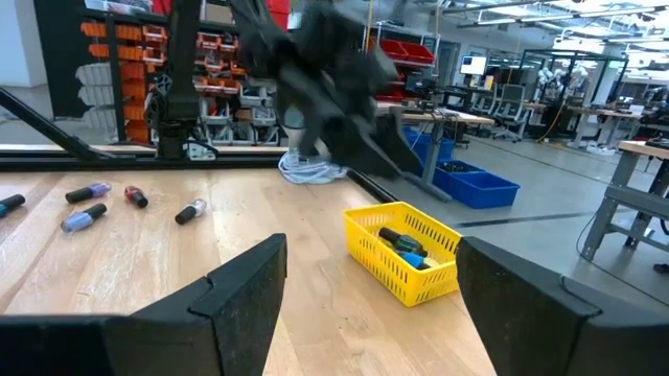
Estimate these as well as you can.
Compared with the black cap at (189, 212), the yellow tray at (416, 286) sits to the right in the photo.
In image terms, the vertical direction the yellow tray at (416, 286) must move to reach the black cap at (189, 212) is up.
